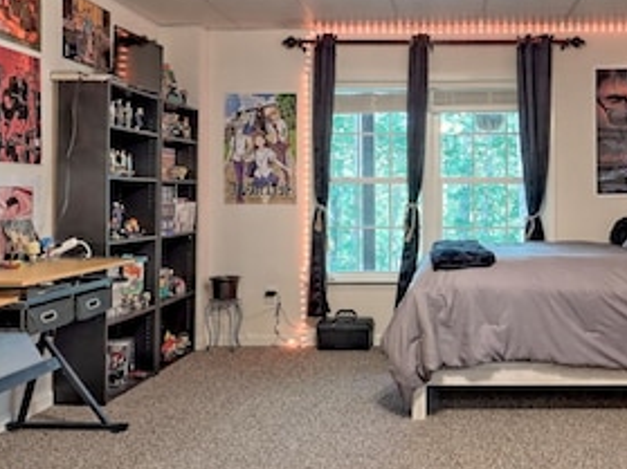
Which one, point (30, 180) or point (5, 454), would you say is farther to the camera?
point (30, 180)

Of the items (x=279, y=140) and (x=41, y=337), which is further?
(x=279, y=140)

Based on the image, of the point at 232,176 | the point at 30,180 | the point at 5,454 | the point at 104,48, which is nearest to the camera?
the point at 5,454

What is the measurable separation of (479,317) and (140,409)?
188 cm

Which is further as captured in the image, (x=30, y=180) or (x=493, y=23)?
(x=493, y=23)

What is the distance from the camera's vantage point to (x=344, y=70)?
507 centimetres

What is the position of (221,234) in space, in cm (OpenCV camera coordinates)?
(-68, -1, 531)

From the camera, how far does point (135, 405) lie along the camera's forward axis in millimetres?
3799

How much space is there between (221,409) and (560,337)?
5.99 feet

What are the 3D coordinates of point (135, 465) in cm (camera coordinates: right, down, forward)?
(-71, 96, 292)

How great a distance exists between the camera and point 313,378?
4.16 m

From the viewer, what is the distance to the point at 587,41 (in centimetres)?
469

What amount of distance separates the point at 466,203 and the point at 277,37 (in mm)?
1972

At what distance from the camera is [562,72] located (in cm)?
474

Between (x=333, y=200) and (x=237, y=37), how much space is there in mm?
1482

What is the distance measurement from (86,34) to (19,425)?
2272 millimetres

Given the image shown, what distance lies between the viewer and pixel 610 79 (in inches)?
183

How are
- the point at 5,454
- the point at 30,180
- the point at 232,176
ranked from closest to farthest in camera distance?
1. the point at 5,454
2. the point at 30,180
3. the point at 232,176

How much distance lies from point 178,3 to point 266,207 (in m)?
1.60

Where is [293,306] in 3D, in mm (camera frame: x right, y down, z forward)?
(-117, 554, 5199)

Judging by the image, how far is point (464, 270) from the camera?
133 inches

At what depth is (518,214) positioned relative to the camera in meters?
4.99

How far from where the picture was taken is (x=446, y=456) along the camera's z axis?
9.08ft
